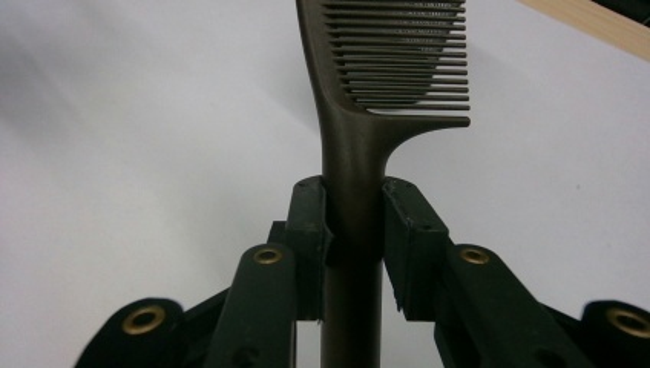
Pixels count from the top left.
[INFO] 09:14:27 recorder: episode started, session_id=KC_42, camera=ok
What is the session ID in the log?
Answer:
The session ID is KC_42.
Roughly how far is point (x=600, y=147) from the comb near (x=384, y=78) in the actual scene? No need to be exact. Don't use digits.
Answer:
twenty-five centimetres
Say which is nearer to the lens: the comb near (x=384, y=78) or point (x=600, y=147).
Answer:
the comb near (x=384, y=78)
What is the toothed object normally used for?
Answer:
Combing hair
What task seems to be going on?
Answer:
The gripper is grasping a comb by its handle.
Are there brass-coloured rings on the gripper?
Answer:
Yes, there are brass-coloured rings on its joints.
